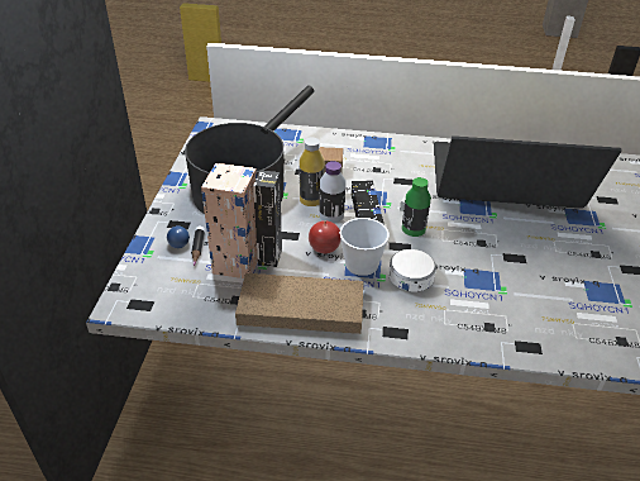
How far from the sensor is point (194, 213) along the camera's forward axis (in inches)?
51.70

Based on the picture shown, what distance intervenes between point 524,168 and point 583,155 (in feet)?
0.369

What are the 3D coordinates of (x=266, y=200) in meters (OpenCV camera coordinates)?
(-0.093, -0.069, 1.095)

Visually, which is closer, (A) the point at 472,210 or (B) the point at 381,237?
(B) the point at 381,237

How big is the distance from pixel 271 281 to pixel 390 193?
0.390 meters

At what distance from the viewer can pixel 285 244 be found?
48.96 inches

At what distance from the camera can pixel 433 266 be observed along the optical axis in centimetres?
115.3

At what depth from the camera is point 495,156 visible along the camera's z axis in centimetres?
122.5

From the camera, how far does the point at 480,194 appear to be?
4.402 feet

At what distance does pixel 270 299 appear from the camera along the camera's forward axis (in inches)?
43.03

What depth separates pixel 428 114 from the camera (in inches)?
66.38

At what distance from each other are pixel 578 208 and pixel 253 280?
2.365ft

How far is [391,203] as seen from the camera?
135.1 centimetres

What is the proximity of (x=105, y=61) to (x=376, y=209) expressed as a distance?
741mm

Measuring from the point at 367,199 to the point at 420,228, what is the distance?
127 mm

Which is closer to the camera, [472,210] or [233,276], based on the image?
[233,276]

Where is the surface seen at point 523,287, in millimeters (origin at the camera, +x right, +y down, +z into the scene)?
(374, 87, 1165)

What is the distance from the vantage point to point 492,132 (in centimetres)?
169.5

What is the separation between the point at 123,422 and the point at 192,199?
2.615 feet

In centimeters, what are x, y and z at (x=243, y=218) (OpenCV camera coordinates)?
(-12.9, -3.8, 107.4)
